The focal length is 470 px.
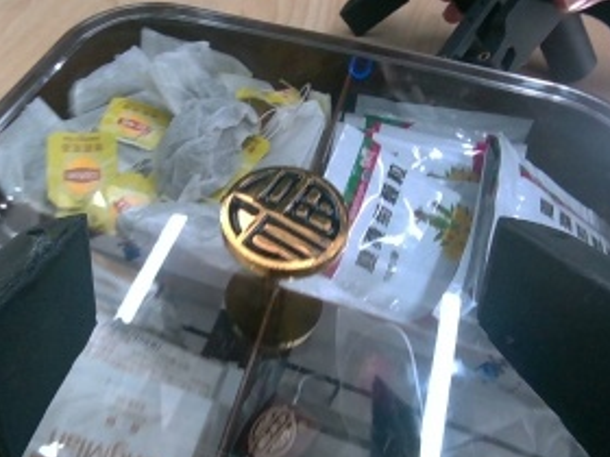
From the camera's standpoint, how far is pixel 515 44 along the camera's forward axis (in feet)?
0.782

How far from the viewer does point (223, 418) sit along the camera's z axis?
15.2 centimetres

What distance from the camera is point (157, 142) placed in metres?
0.187

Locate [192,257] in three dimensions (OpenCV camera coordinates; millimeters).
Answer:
(-38, 10, 154)

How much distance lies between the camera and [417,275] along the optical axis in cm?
17.2

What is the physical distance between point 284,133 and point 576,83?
22.9 centimetres

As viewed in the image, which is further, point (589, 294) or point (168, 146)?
point (168, 146)

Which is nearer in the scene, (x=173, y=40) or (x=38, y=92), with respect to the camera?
(x=38, y=92)

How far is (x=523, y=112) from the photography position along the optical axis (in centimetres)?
22.2

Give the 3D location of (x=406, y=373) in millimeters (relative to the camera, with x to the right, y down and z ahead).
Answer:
(29, 42, 142)

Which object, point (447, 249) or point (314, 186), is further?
point (447, 249)

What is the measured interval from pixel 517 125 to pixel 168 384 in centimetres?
18.6

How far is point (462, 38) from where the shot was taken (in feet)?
0.782

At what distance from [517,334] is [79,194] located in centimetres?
16.0

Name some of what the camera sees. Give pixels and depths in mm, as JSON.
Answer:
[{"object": "round gold knob", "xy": [284, 220], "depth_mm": 120}]

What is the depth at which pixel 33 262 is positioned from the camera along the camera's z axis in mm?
72

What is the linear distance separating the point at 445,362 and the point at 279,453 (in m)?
0.055

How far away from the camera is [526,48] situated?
24.3 centimetres
